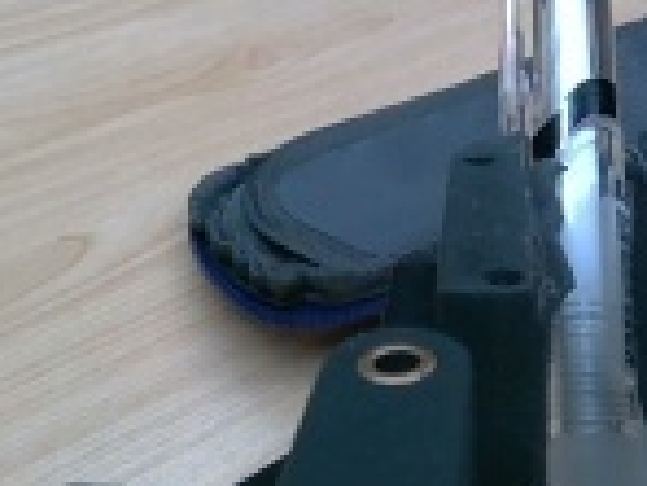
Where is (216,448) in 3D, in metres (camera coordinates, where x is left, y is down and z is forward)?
(0.025, 0.050, 0.246)

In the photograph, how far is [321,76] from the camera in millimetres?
356

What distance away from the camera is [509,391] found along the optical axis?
0.254 feet

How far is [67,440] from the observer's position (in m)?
0.250

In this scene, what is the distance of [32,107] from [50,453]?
0.144 meters

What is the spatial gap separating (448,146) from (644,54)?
8.4 cm

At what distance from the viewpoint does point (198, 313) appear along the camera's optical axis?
27.7 cm

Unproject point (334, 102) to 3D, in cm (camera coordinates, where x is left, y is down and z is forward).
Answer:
(-0.5, -5.1, 34.6)

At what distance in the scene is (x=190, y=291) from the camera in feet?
0.929

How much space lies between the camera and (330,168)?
295 mm

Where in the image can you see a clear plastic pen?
[561,76]

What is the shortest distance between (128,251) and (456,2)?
0.595ft

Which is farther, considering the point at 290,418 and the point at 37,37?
the point at 37,37

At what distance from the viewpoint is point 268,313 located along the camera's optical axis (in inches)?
9.59

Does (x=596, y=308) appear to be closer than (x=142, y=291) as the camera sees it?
Yes

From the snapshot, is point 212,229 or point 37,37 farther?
point 37,37

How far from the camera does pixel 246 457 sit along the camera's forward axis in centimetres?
24.4

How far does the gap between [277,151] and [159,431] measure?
98mm
